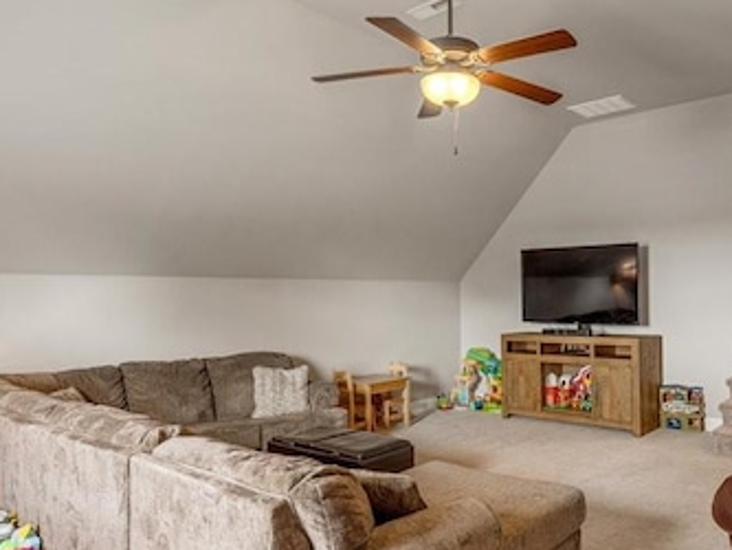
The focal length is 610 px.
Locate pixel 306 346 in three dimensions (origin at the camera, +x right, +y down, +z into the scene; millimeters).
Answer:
(-529, 716, 6295)

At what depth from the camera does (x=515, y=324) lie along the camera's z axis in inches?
272

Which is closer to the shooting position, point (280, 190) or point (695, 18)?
point (695, 18)

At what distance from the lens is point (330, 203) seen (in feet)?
18.2

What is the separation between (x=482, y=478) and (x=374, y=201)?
3358 millimetres

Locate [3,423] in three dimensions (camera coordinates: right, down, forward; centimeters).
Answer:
(-170, 72, 335)

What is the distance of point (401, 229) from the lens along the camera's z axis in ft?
20.7

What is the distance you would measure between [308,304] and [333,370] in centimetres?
72

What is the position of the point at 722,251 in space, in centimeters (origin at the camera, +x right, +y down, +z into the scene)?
(334, -22, 520)

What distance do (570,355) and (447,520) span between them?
4223mm

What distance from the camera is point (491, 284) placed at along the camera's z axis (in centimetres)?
721

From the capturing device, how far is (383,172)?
18.0 ft

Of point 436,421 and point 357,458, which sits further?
point 436,421

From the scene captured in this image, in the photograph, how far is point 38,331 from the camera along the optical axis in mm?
4881

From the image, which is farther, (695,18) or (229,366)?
(229,366)

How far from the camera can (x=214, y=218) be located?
17.0ft

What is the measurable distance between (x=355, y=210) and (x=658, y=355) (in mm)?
3256

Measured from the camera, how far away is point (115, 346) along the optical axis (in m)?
5.24

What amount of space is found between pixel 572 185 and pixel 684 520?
3.98 meters

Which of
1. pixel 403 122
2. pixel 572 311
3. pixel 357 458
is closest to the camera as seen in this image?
pixel 357 458

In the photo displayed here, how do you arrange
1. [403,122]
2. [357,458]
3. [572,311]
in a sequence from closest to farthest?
[357,458], [403,122], [572,311]

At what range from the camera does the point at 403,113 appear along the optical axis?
4.98 meters

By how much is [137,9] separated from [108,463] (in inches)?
94.6
